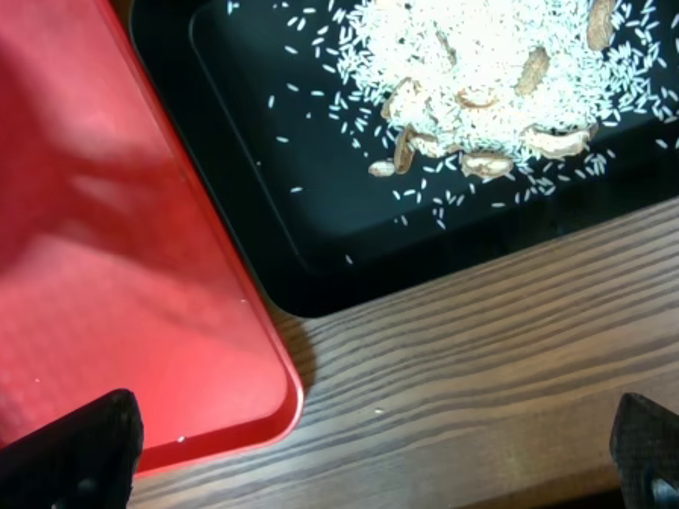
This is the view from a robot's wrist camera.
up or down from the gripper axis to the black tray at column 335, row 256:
Down.
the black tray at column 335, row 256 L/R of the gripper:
Left.
